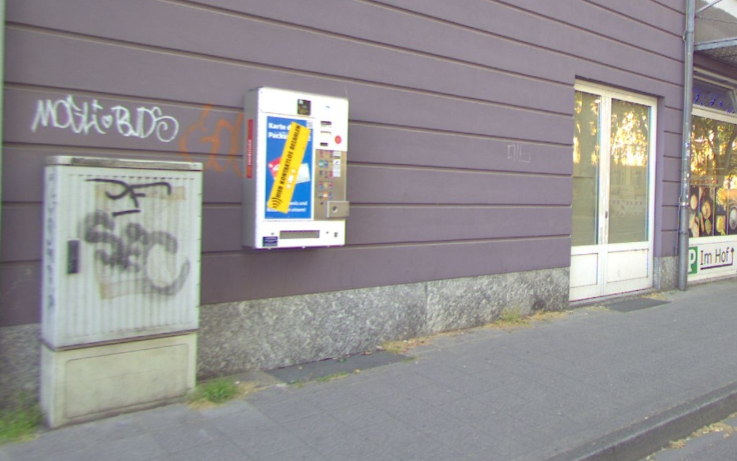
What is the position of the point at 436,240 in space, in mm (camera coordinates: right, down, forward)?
(601, 86, 5604)

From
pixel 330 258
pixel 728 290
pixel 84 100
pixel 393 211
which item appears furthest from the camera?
pixel 728 290

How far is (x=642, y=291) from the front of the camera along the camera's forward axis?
300 inches

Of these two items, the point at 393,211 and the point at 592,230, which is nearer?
the point at 393,211

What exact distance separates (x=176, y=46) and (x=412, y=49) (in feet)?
6.40

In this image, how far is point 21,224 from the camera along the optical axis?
383cm

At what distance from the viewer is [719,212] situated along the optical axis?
354 inches

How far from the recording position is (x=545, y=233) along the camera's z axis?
21.2 feet

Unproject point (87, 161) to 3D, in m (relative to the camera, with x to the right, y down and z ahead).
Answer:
(-1.48, -0.36, 3.67)

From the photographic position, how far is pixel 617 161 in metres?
7.46

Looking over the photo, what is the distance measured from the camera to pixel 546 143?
21.0 ft

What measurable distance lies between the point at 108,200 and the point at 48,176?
0.38 meters

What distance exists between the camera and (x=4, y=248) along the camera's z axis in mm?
3779

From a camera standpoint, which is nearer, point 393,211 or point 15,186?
point 15,186

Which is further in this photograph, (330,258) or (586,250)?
(586,250)

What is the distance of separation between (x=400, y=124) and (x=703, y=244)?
5.81 metres

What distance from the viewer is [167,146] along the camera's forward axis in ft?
13.9

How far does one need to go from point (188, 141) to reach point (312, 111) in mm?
809

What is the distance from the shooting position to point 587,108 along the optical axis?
706 centimetres

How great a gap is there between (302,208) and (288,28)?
126 cm

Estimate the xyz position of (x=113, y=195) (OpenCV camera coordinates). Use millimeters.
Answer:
(-1366, -190, 3744)

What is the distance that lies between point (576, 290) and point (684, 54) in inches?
141

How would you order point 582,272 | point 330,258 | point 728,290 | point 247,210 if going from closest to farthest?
point 247,210
point 330,258
point 582,272
point 728,290
